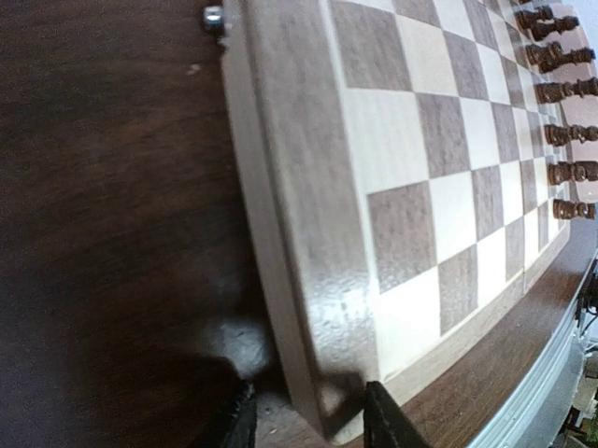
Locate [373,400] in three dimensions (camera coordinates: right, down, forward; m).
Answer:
(0.018, 0.046, 0.077)

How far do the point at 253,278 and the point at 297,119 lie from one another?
0.050 m

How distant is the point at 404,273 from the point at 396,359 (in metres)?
0.031

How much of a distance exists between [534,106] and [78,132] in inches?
9.55

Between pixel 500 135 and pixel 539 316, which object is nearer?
pixel 500 135

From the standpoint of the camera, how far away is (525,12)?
0.513 ft

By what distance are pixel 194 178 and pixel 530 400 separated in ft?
1.428

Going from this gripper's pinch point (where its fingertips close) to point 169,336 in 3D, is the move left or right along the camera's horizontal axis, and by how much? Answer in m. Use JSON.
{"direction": "left", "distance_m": 0.042}

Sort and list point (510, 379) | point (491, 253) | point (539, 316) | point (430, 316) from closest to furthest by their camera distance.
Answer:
point (430, 316) → point (491, 253) → point (510, 379) → point (539, 316)

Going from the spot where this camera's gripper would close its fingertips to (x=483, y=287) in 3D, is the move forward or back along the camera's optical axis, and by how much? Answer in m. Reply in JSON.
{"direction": "forward", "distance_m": 0.035}

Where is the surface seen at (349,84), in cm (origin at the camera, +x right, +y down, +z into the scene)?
(1.2, -4.2, 8.2)

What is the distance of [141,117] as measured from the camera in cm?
7.6

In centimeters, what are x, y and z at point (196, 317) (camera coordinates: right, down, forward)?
(-3.3, 2.5, 8.9)

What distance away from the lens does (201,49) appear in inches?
3.24

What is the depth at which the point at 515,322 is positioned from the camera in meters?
0.218

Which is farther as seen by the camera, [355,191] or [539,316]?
[539,316]

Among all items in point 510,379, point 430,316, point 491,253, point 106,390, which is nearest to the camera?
point 106,390

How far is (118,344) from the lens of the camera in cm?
7.6

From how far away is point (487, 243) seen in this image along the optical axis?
12.7 centimetres

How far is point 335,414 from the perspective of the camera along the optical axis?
87mm

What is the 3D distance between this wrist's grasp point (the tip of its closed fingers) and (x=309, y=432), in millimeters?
37

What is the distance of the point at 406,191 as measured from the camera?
0.315 ft

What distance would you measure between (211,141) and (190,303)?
0.048 m

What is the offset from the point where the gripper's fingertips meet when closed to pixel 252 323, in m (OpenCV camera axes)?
(-0.019, -0.024, 0.005)

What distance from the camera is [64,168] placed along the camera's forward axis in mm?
66

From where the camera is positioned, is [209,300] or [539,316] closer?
[209,300]

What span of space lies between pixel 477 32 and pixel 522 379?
32.5 centimetres
